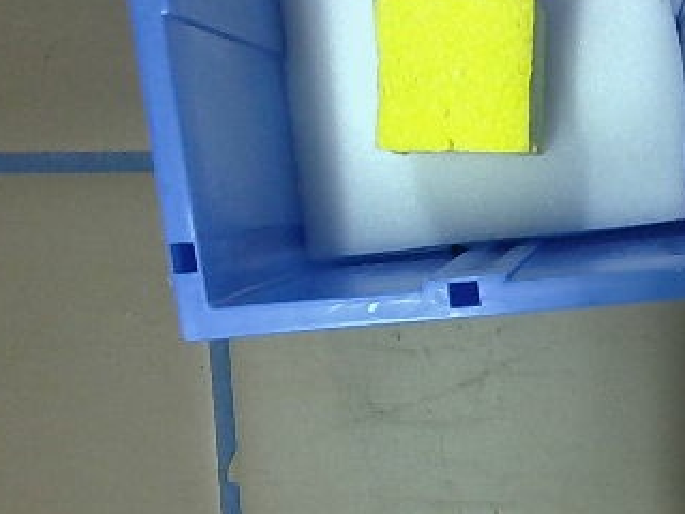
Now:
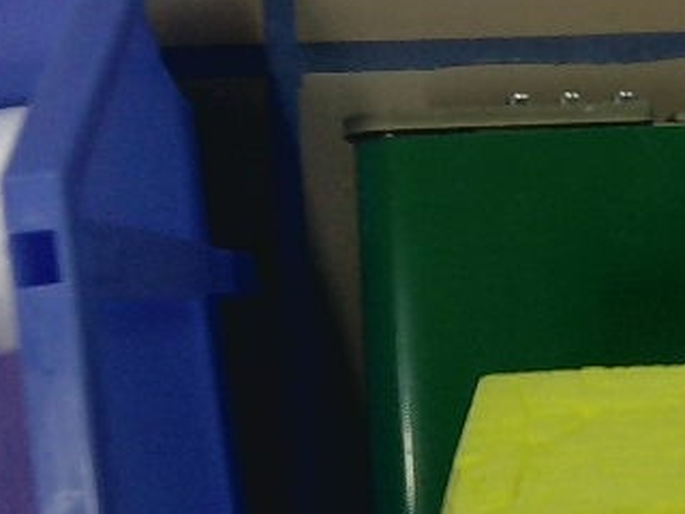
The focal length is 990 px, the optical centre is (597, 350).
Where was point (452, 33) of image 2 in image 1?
out of view
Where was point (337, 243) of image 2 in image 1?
out of view
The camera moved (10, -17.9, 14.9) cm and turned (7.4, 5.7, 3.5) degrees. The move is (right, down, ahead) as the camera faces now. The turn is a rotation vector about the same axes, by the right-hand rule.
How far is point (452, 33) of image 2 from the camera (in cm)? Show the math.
In image 1: out of view, so can't triangulate
Depth: about 32.5 cm
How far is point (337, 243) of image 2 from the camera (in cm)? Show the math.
In image 1: out of view, so can't triangulate
Depth: about 32.8 cm
